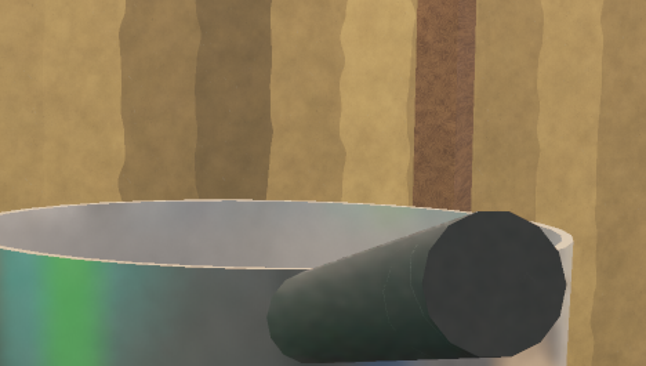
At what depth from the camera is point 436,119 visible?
2.641 m

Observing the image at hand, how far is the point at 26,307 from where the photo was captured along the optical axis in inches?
18.28

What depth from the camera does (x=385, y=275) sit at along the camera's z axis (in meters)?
0.306

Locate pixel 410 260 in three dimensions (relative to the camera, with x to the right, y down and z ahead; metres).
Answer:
(0.013, 0.012, 0.289)

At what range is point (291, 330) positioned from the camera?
1.340 ft

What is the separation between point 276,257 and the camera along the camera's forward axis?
1.996 feet

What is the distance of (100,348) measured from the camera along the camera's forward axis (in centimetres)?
45.2

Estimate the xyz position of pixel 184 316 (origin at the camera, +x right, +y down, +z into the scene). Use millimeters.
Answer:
(-33, 31, 444)

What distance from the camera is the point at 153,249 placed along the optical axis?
599 millimetres

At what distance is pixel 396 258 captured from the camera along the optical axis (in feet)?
0.987

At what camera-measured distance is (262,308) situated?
17.41 inches
